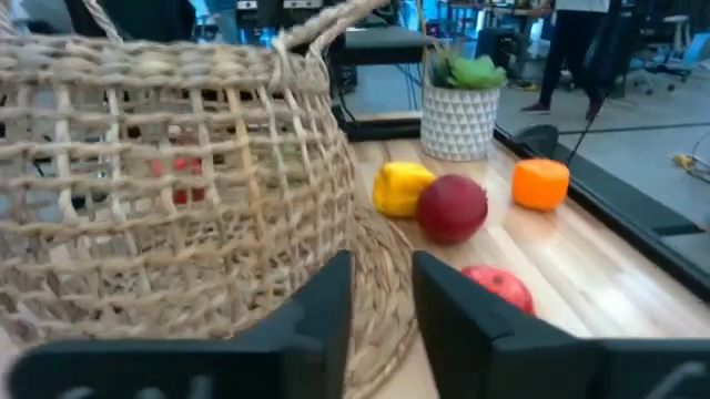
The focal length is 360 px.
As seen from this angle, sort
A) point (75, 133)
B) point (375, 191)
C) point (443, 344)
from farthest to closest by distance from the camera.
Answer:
point (375, 191) > point (75, 133) > point (443, 344)

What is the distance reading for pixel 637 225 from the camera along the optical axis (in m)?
0.440

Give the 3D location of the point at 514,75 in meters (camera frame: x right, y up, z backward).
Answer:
(1.970, 1.507, -4.352)

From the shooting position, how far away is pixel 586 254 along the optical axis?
419mm

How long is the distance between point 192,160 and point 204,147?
0.45 inches

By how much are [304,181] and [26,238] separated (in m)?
0.163

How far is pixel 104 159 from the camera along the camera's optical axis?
206mm

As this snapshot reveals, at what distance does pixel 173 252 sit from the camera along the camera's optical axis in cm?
21.2

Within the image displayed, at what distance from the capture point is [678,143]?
2.736 meters

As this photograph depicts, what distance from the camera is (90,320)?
21.5 centimetres

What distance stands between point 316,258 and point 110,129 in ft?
0.517

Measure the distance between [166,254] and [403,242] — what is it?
27.7 centimetres

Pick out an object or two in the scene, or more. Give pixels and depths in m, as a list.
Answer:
- red apple [452, 207]: 0.404 m

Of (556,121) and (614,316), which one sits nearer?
(614,316)

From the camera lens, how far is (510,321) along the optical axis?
0.063 metres

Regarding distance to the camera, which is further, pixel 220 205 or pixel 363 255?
pixel 363 255

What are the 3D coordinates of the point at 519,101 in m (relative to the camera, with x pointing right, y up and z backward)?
(1.775, 1.043, -3.794)

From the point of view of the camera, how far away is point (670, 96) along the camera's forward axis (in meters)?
3.763
